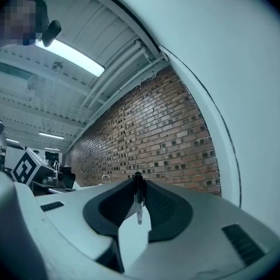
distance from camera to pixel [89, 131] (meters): 2.38
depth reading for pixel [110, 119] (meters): 1.69
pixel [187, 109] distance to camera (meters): 0.77
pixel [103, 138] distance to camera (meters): 1.71
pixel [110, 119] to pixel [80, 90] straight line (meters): 0.99
